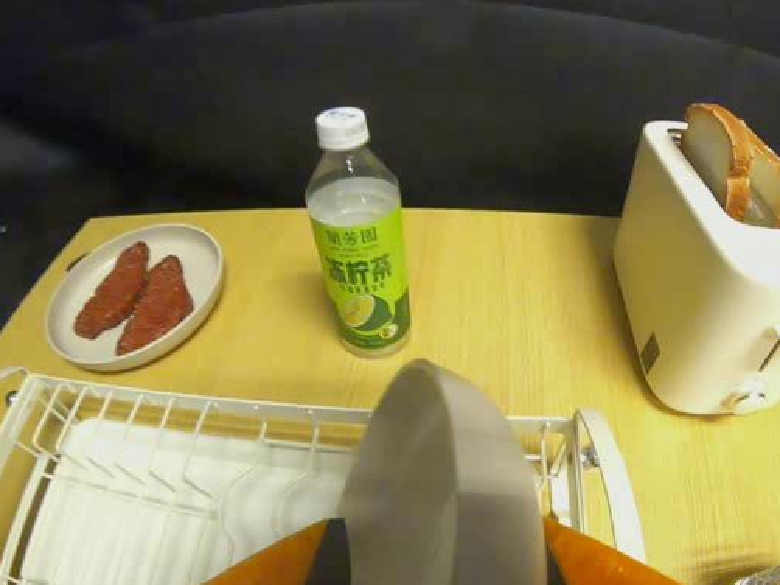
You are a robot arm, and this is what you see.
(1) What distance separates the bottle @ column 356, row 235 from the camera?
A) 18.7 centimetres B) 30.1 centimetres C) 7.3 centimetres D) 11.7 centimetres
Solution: B
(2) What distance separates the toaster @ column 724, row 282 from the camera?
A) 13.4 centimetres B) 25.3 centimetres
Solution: B
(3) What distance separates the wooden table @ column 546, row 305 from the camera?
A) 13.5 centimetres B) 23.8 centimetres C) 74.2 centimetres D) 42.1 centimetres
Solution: D
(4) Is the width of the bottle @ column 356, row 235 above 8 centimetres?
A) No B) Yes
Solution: A
